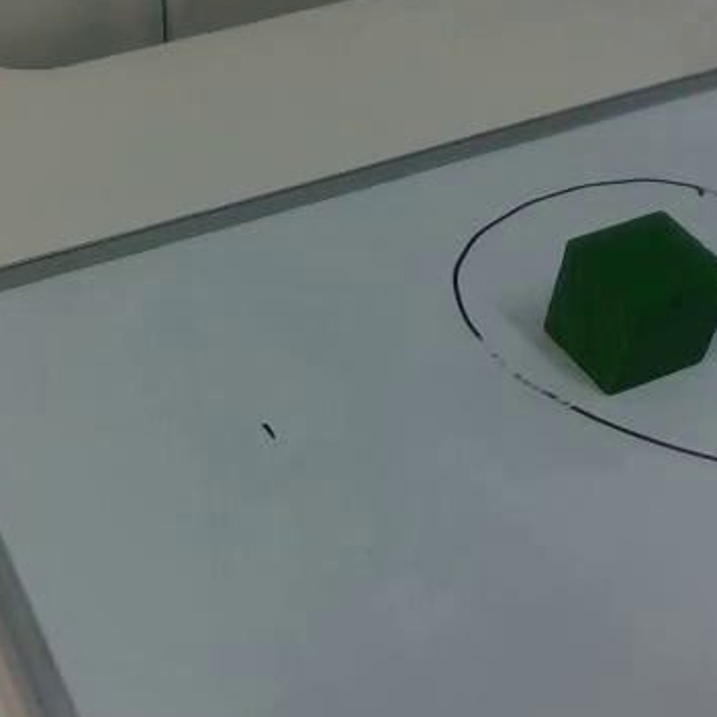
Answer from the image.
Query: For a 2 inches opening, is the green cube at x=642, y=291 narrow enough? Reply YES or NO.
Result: NO
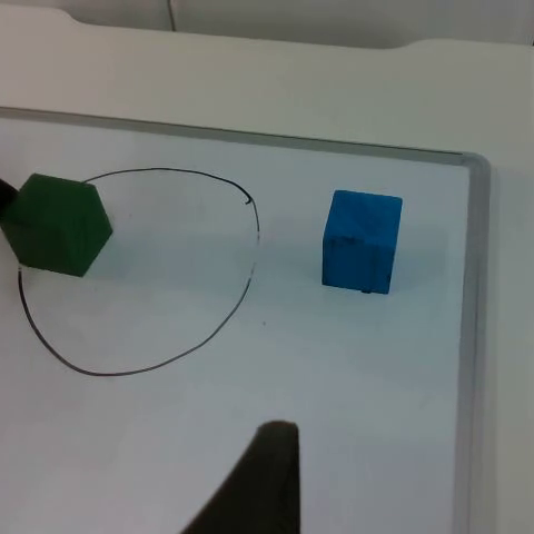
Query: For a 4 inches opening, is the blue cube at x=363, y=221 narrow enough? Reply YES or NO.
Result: YES
